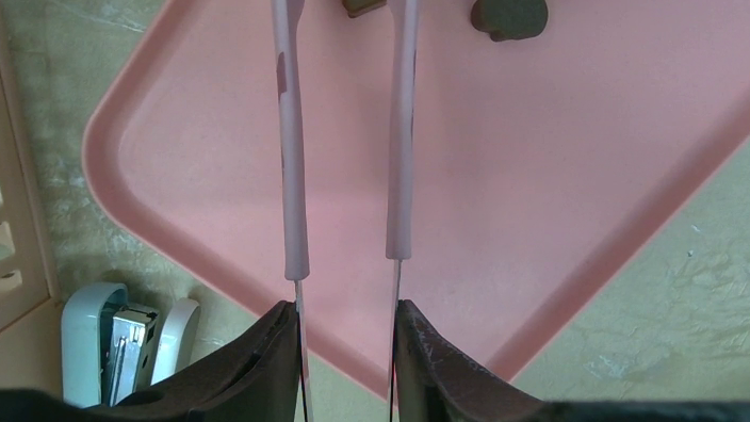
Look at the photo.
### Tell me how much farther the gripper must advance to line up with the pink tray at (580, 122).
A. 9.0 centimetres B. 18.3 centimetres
A

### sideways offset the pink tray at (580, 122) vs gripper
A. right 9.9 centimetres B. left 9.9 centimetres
A

